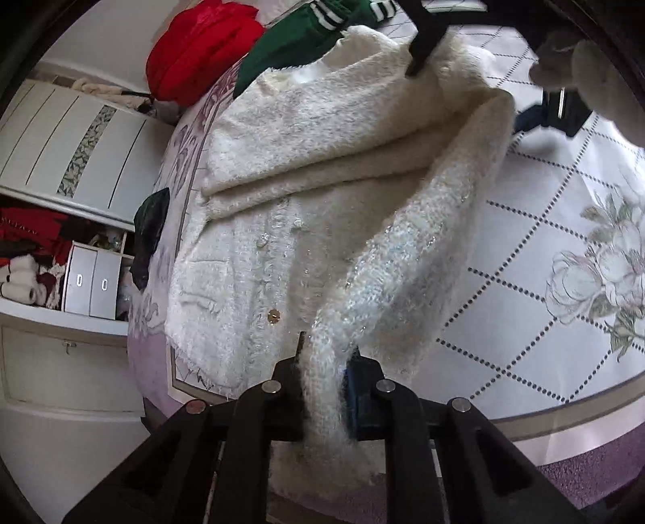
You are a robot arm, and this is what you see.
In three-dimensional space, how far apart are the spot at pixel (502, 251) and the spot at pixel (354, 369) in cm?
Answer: The distance is about 12.2 centimeters.
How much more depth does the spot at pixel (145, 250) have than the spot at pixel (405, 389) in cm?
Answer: Close to 52.8 centimeters.
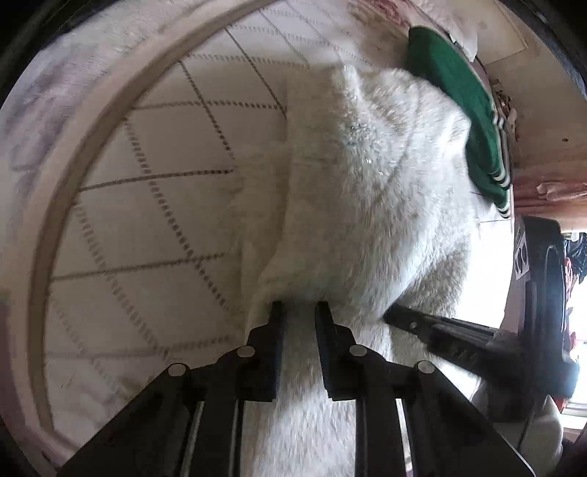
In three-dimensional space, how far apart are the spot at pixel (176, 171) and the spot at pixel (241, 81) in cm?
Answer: The distance is about 10.3 centimeters.
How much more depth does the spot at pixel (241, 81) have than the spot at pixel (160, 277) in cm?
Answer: Close to 2.3 centimeters.
